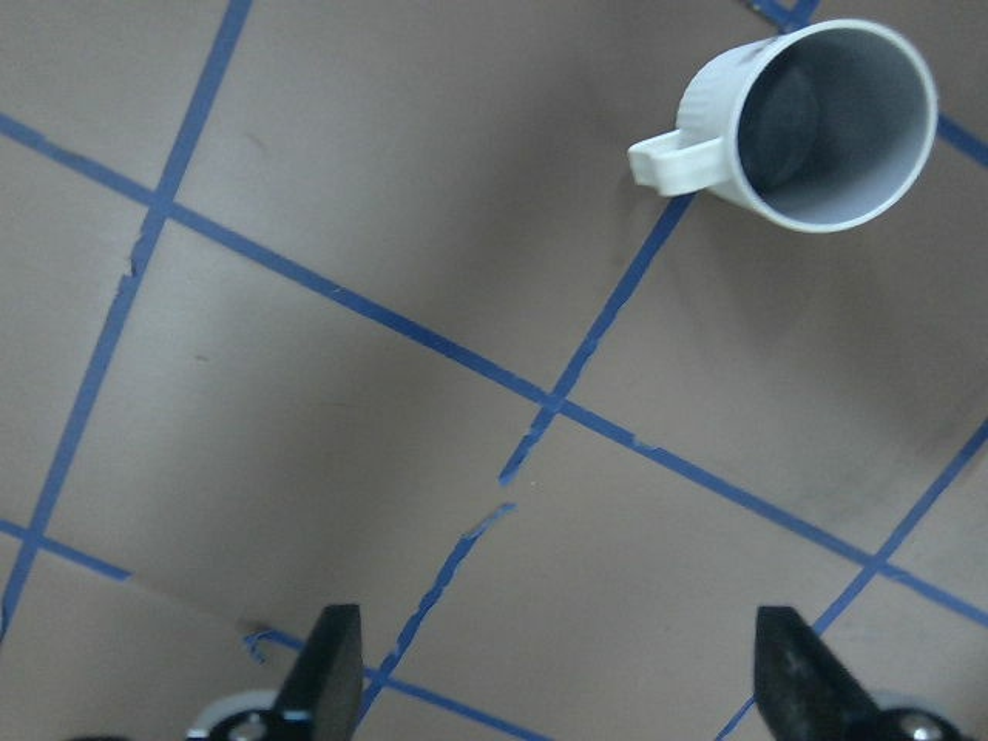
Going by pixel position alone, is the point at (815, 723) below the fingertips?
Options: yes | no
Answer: yes
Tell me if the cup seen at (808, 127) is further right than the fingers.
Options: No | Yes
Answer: Yes
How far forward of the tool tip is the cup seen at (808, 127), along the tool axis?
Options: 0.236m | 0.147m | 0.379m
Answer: 0.236m
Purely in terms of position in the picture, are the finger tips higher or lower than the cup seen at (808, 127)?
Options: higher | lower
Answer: lower
